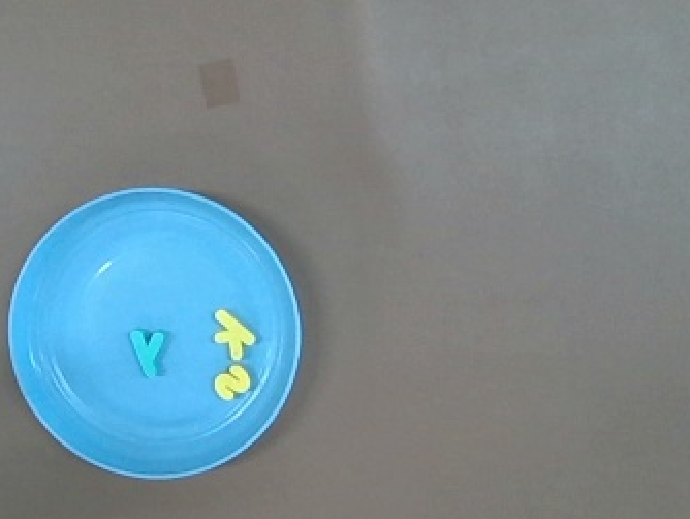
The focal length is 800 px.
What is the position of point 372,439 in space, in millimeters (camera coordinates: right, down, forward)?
(19, 126, 565)

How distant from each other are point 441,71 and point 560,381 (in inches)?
8.97

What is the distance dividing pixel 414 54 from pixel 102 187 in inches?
9.08

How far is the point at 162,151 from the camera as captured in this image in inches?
21.36

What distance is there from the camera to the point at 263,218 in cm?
55.0

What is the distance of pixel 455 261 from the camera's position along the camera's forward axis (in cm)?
55.9

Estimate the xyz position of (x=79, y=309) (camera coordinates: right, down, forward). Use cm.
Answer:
(-18.5, 3.4, 54.1)

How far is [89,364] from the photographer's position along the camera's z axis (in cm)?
54.4

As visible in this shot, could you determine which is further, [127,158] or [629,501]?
[629,501]

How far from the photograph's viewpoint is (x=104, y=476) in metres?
0.556

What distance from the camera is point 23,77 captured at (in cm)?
53.3

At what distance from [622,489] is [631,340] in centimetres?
10.5

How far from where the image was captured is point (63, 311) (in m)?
0.539

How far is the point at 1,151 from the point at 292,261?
0.709ft

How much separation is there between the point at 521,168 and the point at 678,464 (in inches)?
9.20

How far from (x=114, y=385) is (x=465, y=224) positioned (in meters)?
0.267

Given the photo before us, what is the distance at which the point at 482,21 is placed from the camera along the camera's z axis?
1.796 feet

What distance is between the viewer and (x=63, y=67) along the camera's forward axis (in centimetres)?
53.5

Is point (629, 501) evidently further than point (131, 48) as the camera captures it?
Yes

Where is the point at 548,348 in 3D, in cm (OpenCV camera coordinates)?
(13.9, 6.1, 56.6)
